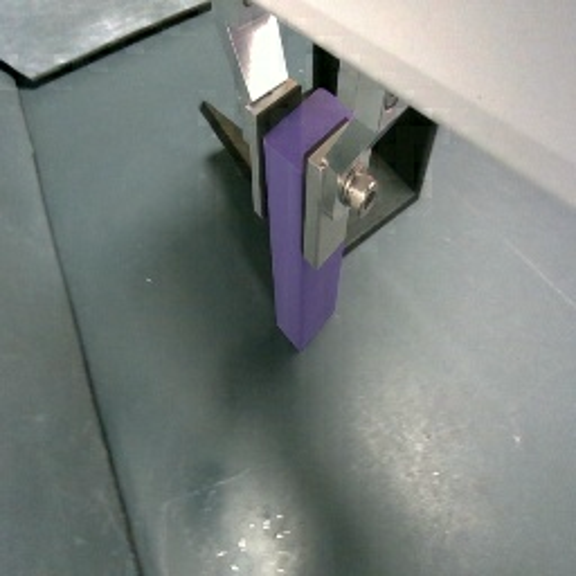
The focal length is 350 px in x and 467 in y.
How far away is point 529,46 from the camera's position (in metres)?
0.054

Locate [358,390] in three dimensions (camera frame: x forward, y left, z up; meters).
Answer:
(0.187, -0.041, -0.041)

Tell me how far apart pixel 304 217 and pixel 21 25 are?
352 millimetres

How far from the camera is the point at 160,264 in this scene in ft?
0.761

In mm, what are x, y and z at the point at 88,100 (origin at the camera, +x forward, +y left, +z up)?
(322, 178, 130)

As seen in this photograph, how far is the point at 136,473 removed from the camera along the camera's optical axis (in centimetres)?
17.5

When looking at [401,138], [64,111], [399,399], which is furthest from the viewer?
[64,111]

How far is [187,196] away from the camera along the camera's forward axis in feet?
0.847

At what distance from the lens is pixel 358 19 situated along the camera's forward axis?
0.073 m

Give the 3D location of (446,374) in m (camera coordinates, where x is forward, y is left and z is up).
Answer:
(0.188, -0.089, -0.035)

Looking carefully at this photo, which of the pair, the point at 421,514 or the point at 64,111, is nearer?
the point at 421,514

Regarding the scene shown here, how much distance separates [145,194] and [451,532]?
0.812 feet

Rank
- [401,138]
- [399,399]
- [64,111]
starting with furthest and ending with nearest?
[64,111], [401,138], [399,399]

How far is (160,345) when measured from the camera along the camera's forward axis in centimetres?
20.6

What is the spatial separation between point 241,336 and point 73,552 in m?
0.107

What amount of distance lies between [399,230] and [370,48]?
170mm

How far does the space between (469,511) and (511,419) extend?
44 millimetres

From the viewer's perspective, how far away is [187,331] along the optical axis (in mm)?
209

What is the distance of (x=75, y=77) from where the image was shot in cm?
34.0

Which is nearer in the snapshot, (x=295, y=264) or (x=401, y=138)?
(x=295, y=264)

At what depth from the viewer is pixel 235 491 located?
16.9 cm

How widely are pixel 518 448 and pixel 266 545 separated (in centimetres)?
12.6

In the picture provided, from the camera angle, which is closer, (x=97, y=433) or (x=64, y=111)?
(x=97, y=433)
